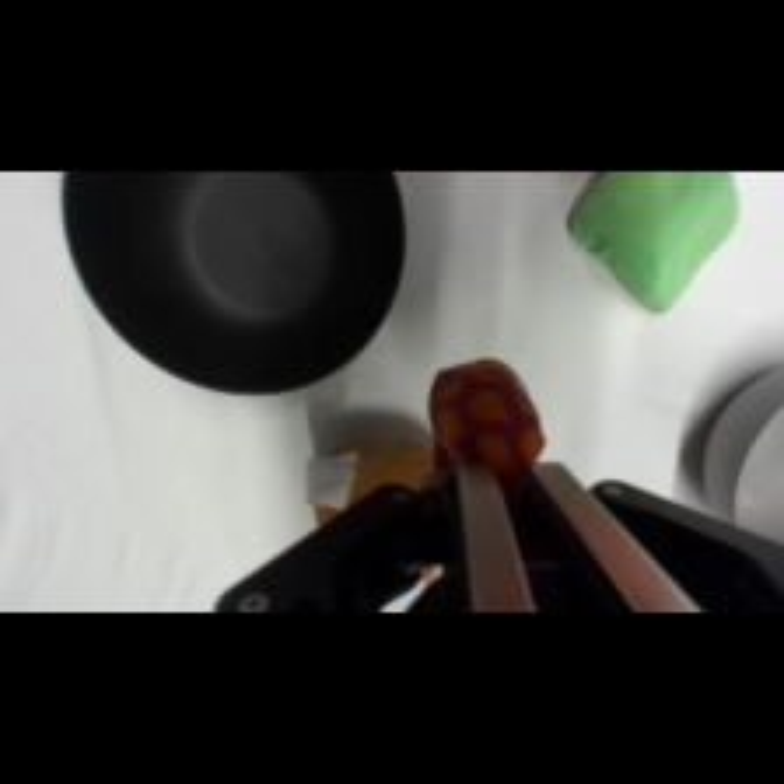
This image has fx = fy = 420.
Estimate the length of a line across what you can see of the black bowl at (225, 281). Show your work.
Physical size ~ 16.8 cm
Edge pixels: (85, 283), (397, 283)
Size in the image = 397 - 85 = 312 px
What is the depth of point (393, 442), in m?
0.290
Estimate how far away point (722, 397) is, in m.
0.347
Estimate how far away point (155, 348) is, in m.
0.245
